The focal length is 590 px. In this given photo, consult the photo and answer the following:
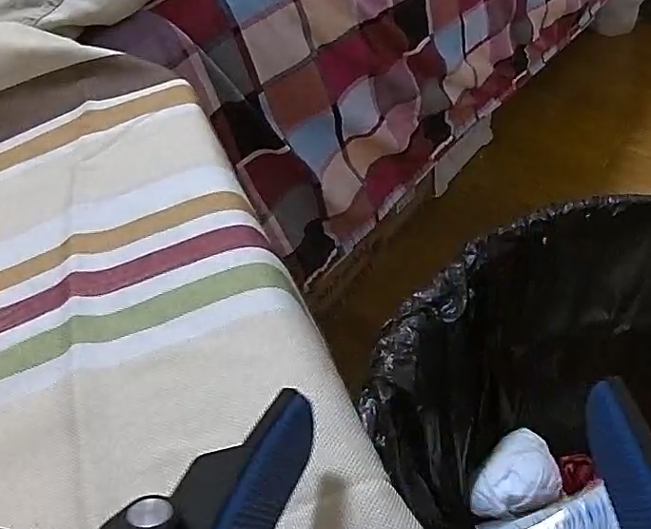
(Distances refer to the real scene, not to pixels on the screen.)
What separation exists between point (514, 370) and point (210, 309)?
183mm

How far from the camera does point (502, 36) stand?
31.44 inches

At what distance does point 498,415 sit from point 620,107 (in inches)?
47.44

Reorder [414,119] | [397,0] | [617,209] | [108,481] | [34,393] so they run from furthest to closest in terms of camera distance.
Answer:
[414,119], [397,0], [617,209], [34,393], [108,481]

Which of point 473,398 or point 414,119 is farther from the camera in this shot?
point 414,119

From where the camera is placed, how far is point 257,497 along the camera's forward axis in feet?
0.29

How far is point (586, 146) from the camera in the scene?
116.0cm

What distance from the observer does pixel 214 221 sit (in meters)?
0.20

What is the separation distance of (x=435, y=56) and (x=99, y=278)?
0.59 metres

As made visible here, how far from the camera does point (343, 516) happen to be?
0.13 metres

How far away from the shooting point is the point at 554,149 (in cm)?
116.4

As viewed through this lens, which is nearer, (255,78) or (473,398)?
(473,398)

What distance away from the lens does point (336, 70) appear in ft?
1.83

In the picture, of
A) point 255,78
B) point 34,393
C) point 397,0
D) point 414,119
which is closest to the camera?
point 34,393

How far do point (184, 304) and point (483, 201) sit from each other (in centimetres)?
99.0

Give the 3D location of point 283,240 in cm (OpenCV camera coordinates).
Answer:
(-4.3, -2.4, 58.5)

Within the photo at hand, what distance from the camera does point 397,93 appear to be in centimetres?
64.7

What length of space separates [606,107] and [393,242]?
26.20 inches

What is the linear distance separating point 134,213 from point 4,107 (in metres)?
0.14

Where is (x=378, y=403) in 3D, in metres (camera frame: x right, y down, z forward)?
(0.019, 0.054, 0.222)

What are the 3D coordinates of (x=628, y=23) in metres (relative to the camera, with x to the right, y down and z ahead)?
(0.850, -0.709, 1.421)

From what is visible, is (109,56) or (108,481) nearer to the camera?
(108,481)

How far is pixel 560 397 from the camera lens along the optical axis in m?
0.30
